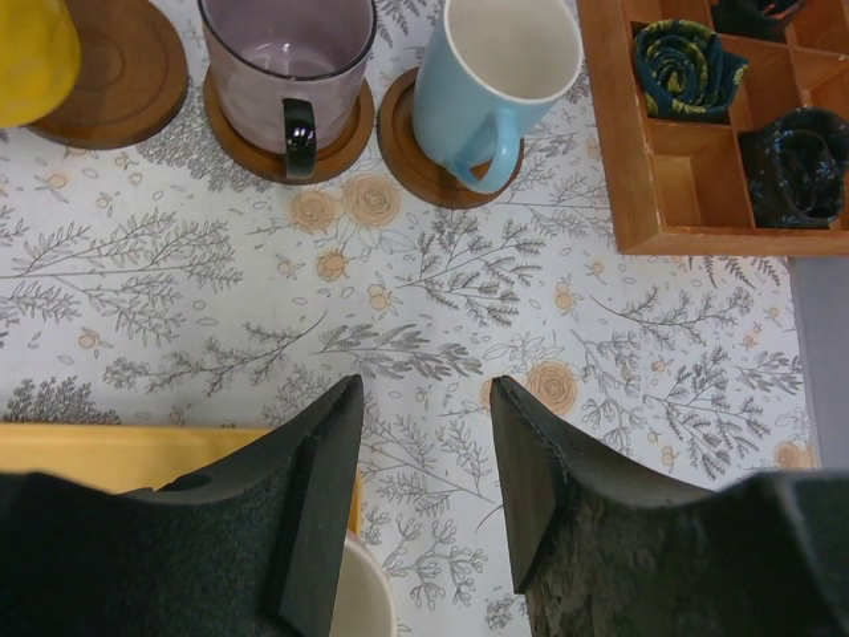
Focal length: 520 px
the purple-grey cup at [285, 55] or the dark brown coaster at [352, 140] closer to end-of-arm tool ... the dark brown coaster
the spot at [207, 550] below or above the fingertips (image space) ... below
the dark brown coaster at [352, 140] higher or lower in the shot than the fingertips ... higher
